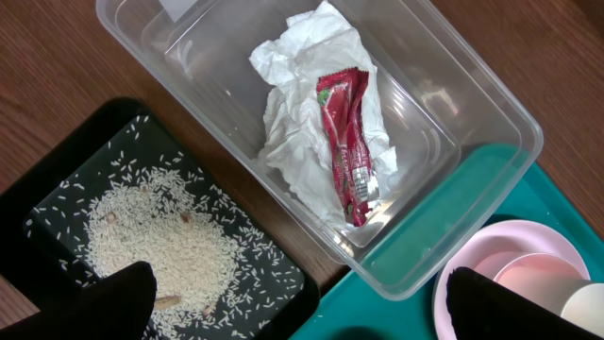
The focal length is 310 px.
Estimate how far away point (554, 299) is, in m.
0.276
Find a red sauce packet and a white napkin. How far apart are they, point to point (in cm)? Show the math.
Red sauce packet: pixel (341, 86), depth ≈ 27.1 cm
White napkin: pixel (317, 48), depth ≈ 29.1 cm
Difference in the image plane ≈ 4.6 cm
Depth difference = 29.1 − 27.1 = 2.0 cm
Total distance = √(difference in the image plane² + depth difference²) = √(4.6² + 2.0²) = 5.0 cm
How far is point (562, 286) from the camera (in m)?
0.280
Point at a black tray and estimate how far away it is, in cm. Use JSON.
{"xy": [80, 159], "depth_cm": 30.1}
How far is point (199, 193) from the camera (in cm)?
31.4
